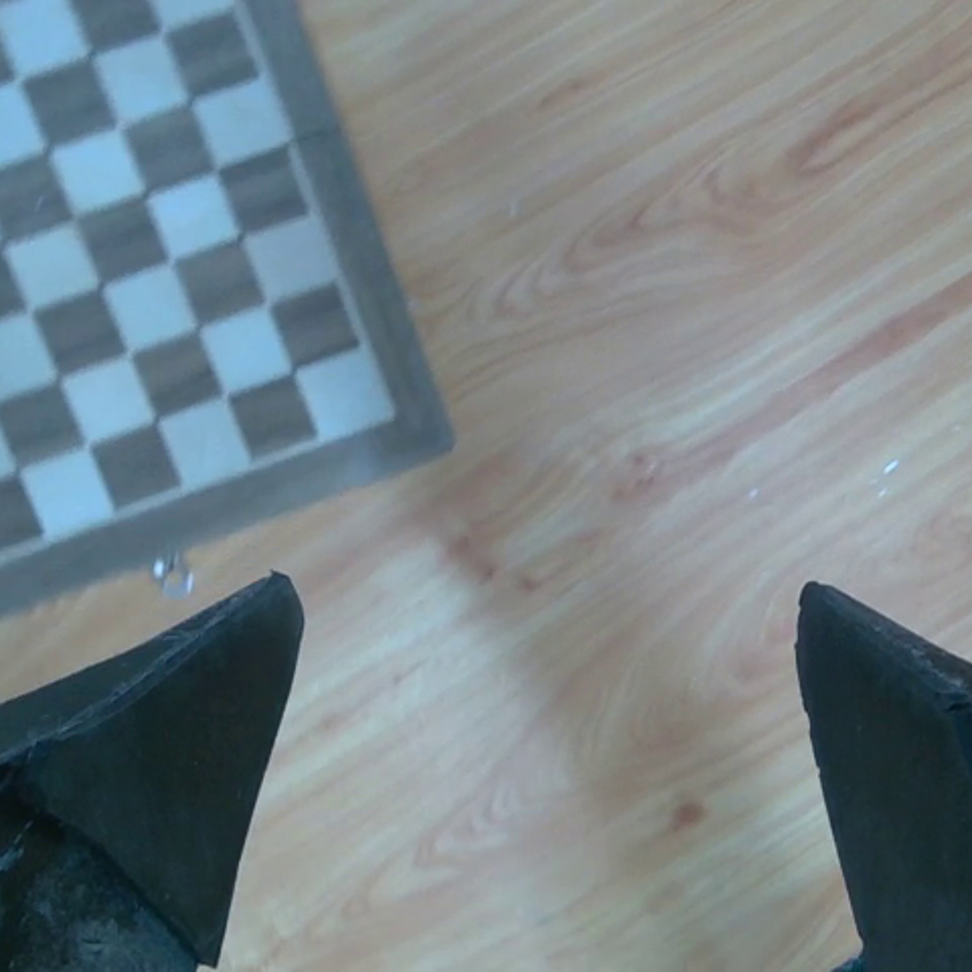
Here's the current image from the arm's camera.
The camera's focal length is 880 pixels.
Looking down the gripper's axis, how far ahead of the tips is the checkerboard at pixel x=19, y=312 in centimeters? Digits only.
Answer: 20.5
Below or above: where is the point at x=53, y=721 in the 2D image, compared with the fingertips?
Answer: below
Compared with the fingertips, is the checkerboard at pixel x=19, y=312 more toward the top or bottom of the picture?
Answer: top
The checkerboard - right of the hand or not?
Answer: nope
